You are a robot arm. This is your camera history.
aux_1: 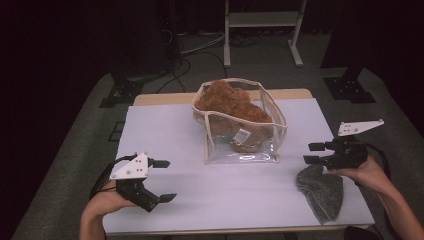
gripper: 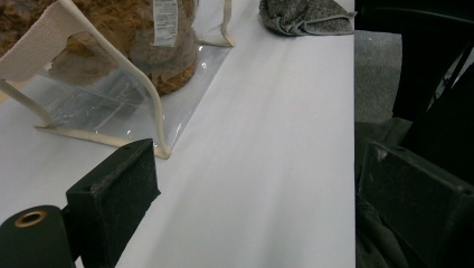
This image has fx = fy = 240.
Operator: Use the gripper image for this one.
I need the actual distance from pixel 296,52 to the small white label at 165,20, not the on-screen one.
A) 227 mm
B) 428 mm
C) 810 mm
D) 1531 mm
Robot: A
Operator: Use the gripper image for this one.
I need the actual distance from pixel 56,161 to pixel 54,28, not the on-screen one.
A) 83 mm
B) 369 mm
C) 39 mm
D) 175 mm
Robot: D
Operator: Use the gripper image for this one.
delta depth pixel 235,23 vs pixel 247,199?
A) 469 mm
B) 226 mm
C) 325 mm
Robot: B
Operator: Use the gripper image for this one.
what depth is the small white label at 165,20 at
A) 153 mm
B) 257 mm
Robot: B
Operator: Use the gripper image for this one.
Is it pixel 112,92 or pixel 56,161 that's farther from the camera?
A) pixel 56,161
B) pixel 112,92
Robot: B
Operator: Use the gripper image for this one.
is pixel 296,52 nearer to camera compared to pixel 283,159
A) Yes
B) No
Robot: B
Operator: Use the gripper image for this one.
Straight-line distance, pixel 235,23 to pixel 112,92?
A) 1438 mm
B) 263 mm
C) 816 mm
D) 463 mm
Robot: B
